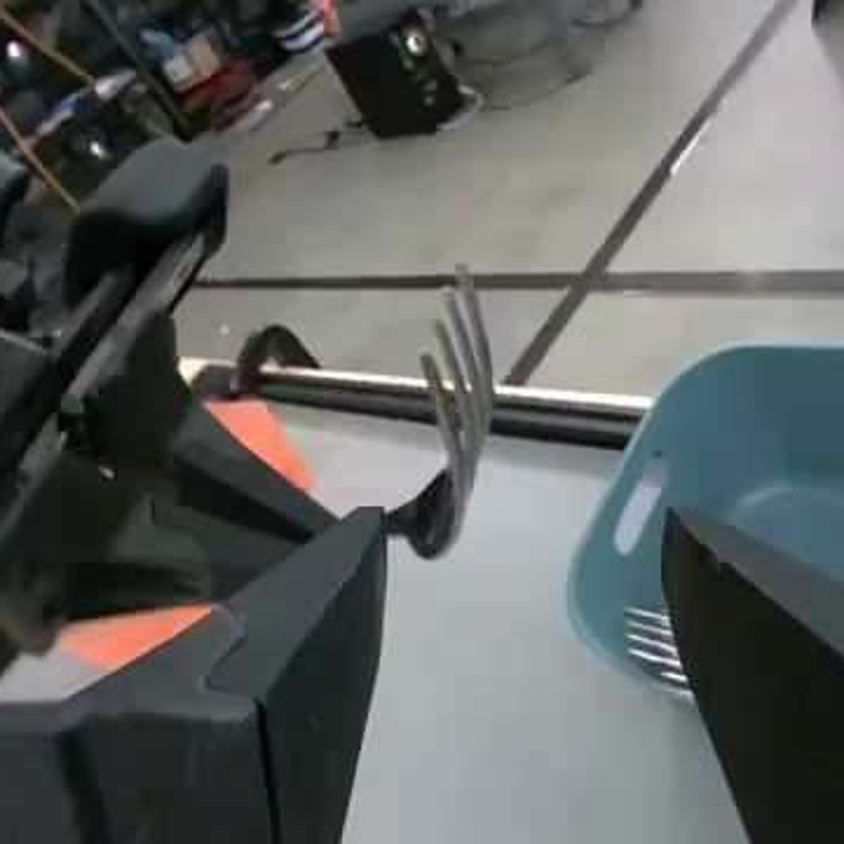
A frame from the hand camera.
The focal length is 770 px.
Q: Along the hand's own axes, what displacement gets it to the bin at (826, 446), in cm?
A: The gripper should go 14.0 centimeters to the right, 7.0 centimeters down and 20.0 centimeters forward.
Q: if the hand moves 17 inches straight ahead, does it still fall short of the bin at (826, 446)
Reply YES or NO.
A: NO
